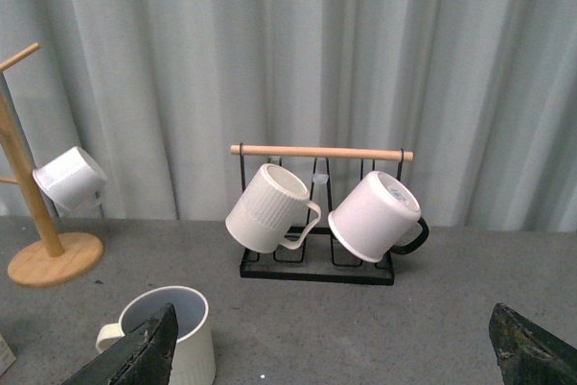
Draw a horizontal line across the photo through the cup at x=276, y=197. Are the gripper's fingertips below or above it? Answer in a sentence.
The gripper's fingertips appear below the cup at x=276, y=197 in the photo.

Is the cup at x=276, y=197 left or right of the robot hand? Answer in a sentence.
Relative to my fingers, the cup at x=276, y=197 is on my left.

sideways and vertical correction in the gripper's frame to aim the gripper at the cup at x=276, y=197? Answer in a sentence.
The alignment correction needed for the cup at x=276, y=197 in the tool frame is 32 mm to the left and 135 mm down.

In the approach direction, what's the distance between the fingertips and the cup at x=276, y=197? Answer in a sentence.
Along where the gripper points, the separation between its tips and the cup at x=276, y=197 is 356 mm.

